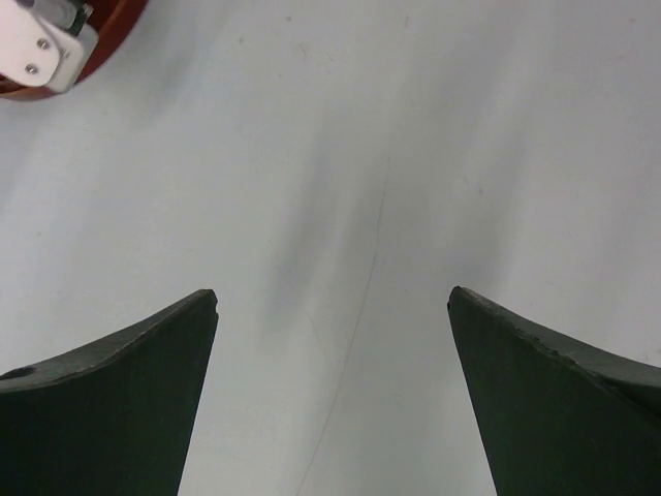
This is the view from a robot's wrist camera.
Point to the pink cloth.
I can't find the pink cloth in this picture.
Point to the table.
(413,124)
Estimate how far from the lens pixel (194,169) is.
approx. 35.5 cm
